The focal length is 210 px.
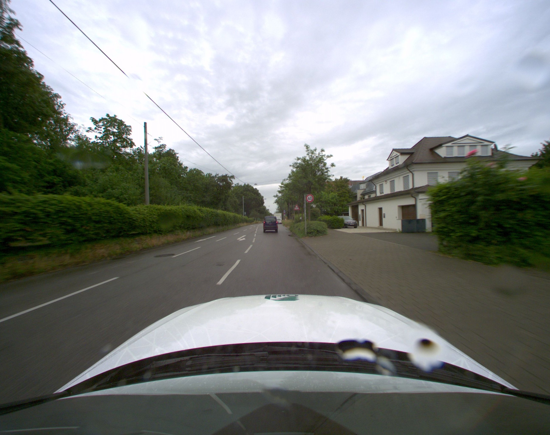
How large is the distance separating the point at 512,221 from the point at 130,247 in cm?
1535

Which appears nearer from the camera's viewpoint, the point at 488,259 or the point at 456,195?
the point at 488,259

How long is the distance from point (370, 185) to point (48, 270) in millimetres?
39727

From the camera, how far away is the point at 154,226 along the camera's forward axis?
13.3m

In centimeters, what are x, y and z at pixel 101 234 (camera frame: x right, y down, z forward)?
(-812, 83, 944)

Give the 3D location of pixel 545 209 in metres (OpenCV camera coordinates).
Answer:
(7.49, -0.18, 5.77)

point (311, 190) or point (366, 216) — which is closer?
point (311, 190)

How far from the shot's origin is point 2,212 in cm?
622

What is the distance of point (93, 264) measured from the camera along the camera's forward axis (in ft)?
26.0

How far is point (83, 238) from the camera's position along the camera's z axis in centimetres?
840

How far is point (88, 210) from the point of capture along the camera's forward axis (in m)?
8.26

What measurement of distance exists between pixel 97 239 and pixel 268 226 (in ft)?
47.3

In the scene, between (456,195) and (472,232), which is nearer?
(472,232)

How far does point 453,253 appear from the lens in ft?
21.7

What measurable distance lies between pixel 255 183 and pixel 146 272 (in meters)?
26.1

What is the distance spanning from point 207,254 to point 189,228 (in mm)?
11110

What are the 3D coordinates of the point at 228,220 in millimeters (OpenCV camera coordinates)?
(-8047, 678, 33013)

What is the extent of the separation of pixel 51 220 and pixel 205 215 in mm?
14496

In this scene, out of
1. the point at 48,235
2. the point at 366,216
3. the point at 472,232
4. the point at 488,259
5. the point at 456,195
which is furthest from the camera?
the point at 366,216

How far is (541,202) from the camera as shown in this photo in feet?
19.3

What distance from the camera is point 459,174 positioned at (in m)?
5.77

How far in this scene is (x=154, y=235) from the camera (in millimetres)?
13448

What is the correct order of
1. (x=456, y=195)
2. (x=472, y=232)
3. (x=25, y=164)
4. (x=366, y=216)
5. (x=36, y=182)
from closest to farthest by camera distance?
1. (x=472, y=232)
2. (x=456, y=195)
3. (x=25, y=164)
4. (x=36, y=182)
5. (x=366, y=216)
